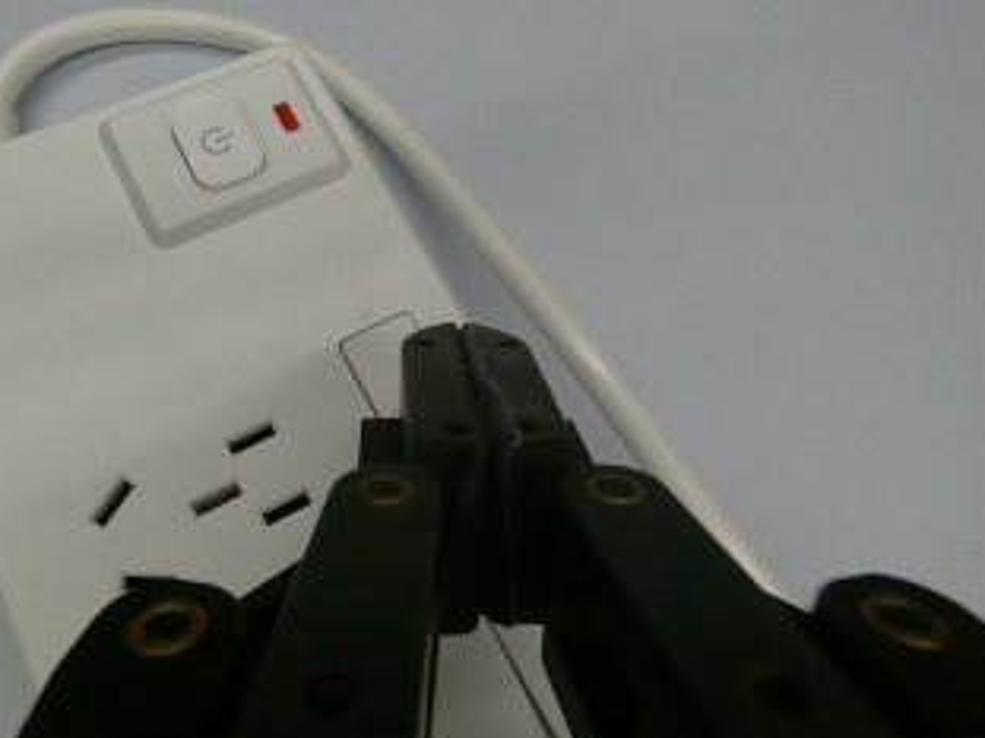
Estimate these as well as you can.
Input: The white square power button @ (213, 134) — how wide is it in reality, in millimetres?
Output: 13 mm
Input: distance camera the red indicator light
[A] 128 mm [B] 248 mm
Output: [A]
Input: How far does the white power strip lie from the point of view of this shot?
[A] 195 mm [B] 72 mm [C] 118 mm [D] 44 mm
Output: [C]
